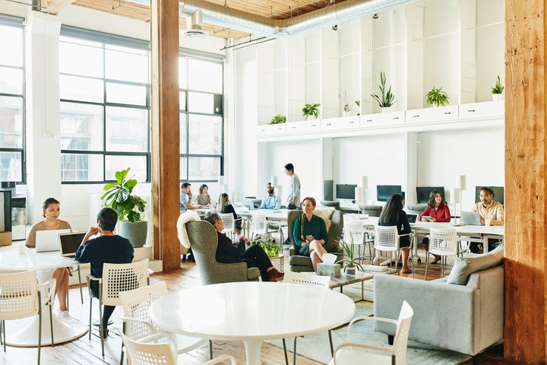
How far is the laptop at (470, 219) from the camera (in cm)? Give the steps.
Edge pixels: (461, 218), (480, 218)
Actual span: about 26.6 cm
Span in the image = 480 - 461 = 19 px
Focal length: about 500 px
Distance = focal length * actual span / span in the image = 500 * 26.6 / 19 = 700.0 cm
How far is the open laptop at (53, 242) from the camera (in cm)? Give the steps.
Edge pixels: (35, 235), (70, 232)
Actual span: about 33.2 cm
Span in the image = sqrt((70 - 35)^2 + (235 - 232)^2) = 35 px
Distance = focal length * actual span / span in the image = 500 * 33.2 / 35 = 474.3 cm
